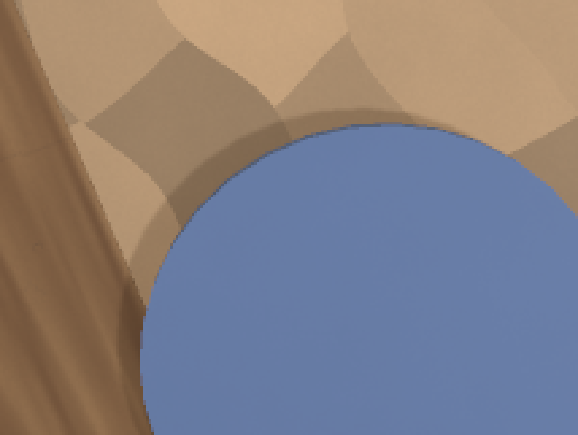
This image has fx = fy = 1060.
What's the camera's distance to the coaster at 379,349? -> I'd estimate 20.5 centimetres.
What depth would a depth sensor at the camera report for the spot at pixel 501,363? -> About 20.7 centimetres from the camera.
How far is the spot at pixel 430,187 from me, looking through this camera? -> Roughly 19.9 centimetres.
